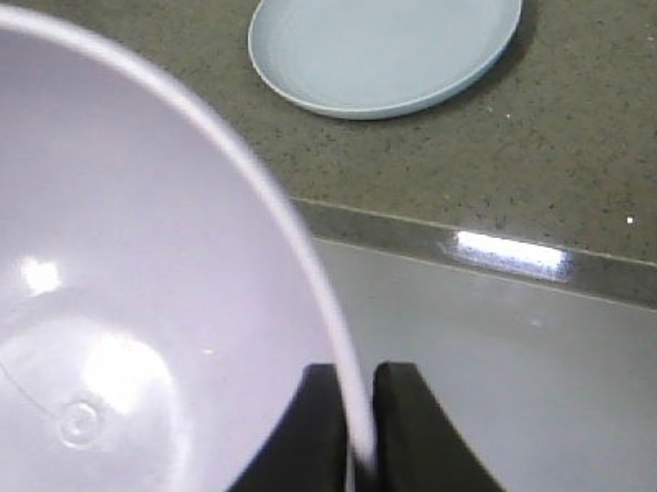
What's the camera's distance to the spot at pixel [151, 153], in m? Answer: 0.147m.
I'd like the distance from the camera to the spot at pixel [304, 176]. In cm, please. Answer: 60.2cm.
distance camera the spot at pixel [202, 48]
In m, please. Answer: 0.724m.
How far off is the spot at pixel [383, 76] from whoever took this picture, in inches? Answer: 25.2in.
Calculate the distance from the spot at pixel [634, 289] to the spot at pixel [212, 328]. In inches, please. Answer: 16.6in.
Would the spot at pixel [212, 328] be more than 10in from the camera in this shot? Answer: No.
